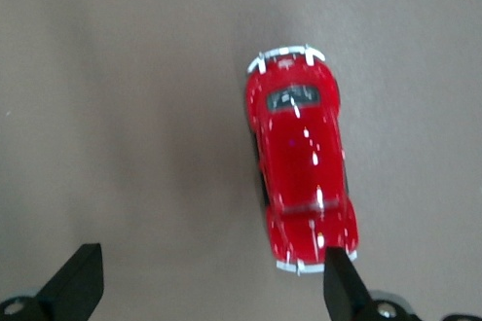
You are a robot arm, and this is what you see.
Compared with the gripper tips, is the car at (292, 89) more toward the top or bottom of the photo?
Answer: The car at (292, 89) is closer to the top edge than the gripper tips.
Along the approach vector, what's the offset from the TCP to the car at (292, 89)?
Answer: Around 19 millimetres to go.
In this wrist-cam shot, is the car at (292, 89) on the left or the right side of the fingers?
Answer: Looks like right.
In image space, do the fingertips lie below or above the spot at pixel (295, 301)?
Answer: The fingertips appear above the spot at pixel (295, 301) in the picture.
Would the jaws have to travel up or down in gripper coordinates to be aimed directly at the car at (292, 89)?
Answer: It's up in the gripper's frame.
